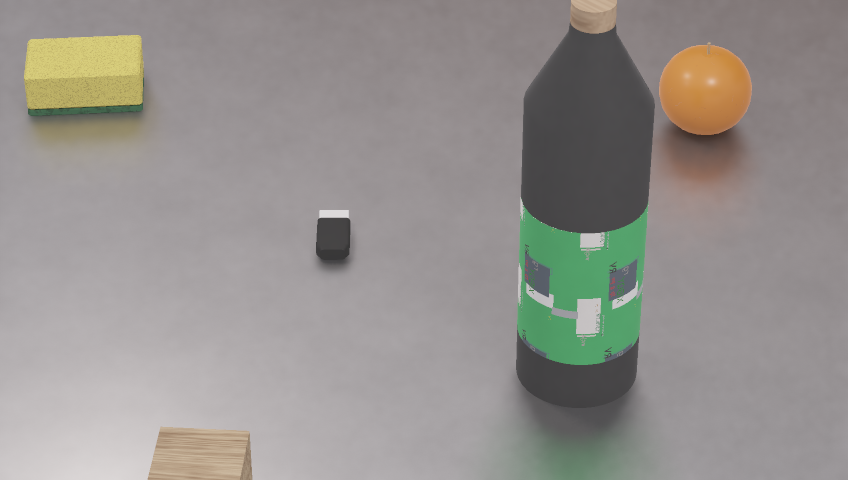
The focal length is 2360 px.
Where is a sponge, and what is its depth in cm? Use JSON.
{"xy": [84, 75], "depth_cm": 197.3}
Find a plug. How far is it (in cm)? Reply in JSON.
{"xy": [333, 235], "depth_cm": 183.4}
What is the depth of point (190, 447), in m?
1.565
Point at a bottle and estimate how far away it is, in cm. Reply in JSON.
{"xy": [583, 215], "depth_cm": 158.8}
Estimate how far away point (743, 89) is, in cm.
193.4
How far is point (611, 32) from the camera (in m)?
1.542
